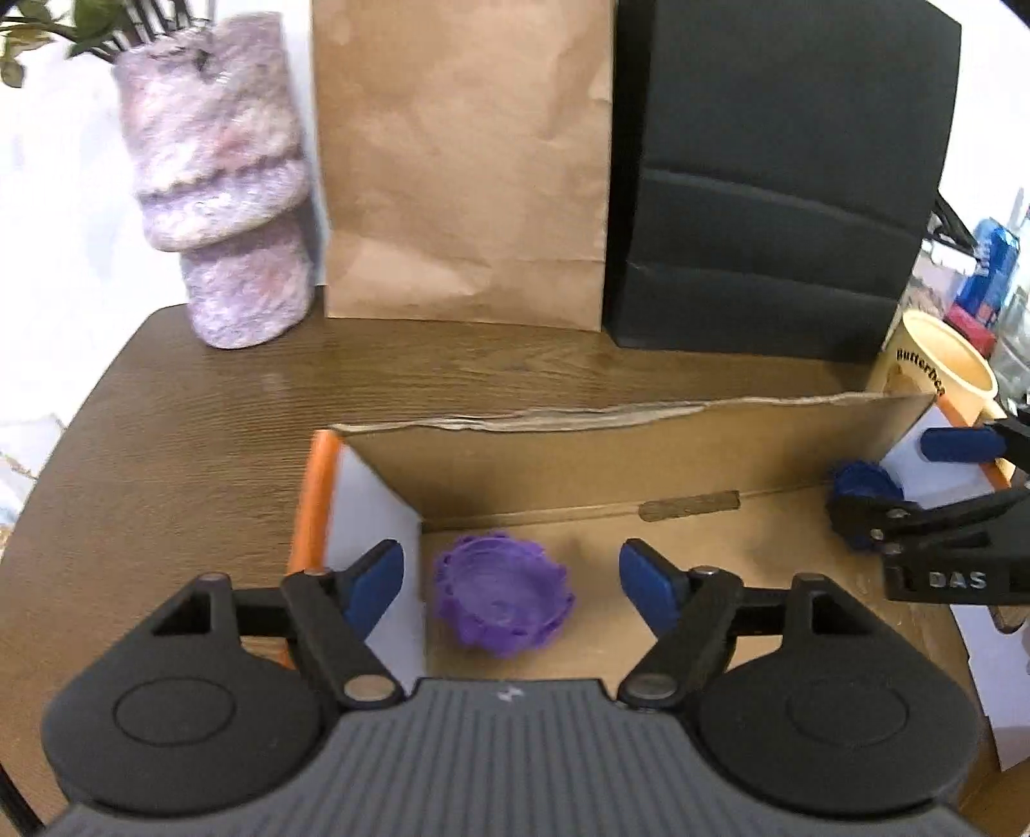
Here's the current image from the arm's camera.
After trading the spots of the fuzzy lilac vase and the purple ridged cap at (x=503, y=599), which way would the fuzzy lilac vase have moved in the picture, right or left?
Right.
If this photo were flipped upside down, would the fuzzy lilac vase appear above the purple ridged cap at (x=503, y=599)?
No.
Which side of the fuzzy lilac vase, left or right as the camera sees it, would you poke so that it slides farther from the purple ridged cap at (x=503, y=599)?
Right.
